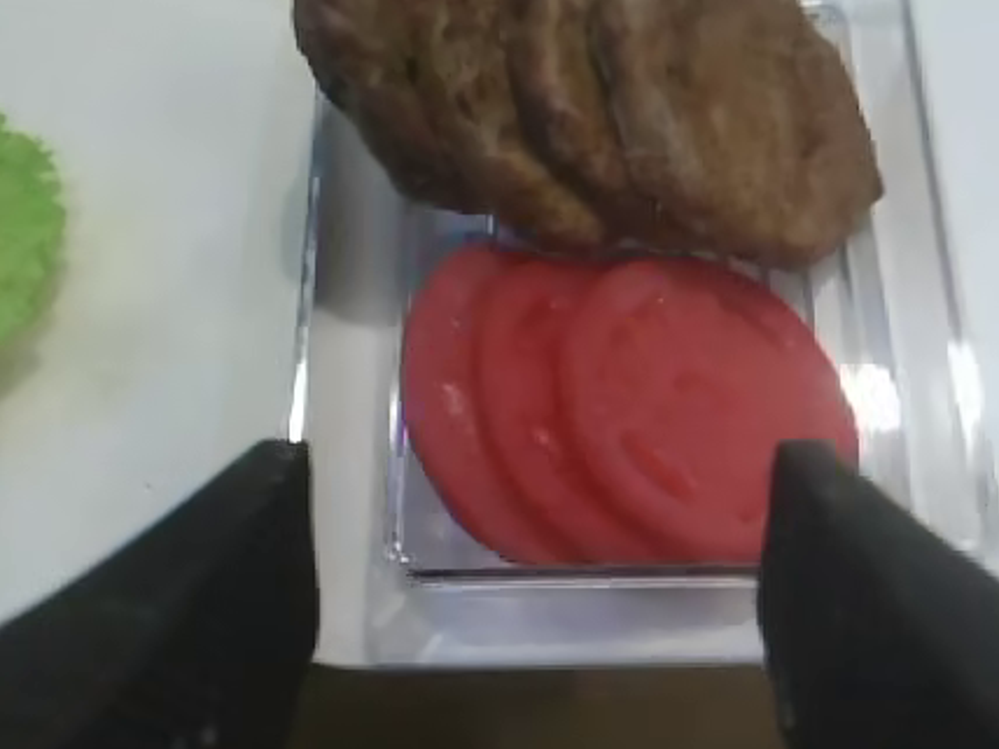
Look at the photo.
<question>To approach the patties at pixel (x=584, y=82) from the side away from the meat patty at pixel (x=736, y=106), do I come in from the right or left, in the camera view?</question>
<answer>Left</answer>
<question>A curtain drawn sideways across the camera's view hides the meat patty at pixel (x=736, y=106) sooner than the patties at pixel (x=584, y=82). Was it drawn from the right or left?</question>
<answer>Right</answer>
